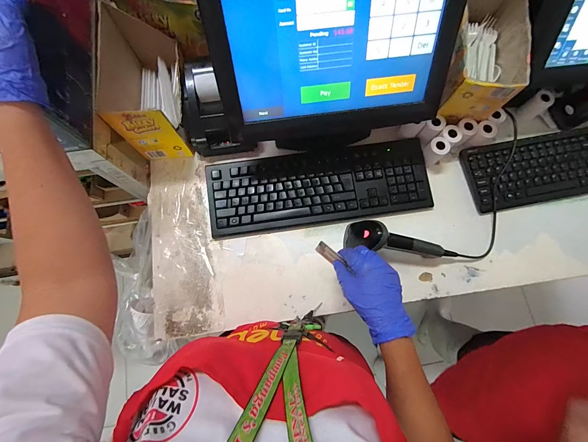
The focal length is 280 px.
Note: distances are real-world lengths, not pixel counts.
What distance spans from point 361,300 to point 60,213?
1.229 feet

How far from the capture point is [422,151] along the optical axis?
59.1 cm

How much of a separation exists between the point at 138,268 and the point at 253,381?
20.86 inches

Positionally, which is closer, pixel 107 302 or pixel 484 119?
pixel 107 302

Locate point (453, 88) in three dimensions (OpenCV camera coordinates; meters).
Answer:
(0.286, -0.238, 0.502)

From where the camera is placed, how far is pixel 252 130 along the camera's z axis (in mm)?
477

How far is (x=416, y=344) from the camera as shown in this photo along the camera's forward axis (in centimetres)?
133.7

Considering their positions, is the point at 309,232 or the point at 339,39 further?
the point at 309,232

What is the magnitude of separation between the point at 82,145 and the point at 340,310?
51.1 centimetres

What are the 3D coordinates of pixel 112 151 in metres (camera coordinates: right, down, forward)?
(-0.311, -0.119, 0.479)

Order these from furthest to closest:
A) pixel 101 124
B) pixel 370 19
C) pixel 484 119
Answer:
pixel 484 119, pixel 101 124, pixel 370 19

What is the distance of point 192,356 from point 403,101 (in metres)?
0.477

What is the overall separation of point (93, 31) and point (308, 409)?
64.5 cm

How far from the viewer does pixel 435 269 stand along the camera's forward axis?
0.550 meters

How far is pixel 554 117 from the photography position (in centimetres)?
62.4

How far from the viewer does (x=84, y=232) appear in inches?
12.35

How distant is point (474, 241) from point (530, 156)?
0.729 feet

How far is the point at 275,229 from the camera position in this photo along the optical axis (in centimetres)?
56.4

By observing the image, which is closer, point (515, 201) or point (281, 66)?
point (281, 66)

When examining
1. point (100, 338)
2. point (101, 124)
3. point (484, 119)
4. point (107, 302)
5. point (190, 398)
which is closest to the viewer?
point (190, 398)

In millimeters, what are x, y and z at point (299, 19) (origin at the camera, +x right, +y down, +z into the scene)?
(7, -274, 381)

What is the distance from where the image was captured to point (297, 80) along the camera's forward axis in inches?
17.03

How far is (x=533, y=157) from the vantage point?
1.928 feet
